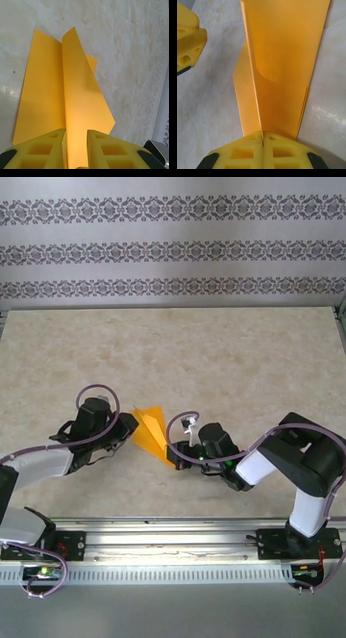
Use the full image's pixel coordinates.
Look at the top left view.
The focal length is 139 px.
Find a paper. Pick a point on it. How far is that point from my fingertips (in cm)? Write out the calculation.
Where the fingertips would meet: pixel (77, 136), depth ≈ 9.4 cm
Paper: pixel (78, 88), depth ≈ 12.7 cm
Forward = object depth − fingertip depth = 12.7 − 9.4 = 3.3 cm
Right of the fingertips ≈ 0.1 cm
Down from the fingertips ≈ -3.2 cm
Total distance = √(forward² + right² + down²) = √(3.3² + 0.1² + (-3.2)²) = 4.6 cm
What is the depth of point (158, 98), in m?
0.583
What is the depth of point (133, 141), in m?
0.398
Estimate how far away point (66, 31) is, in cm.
14.6
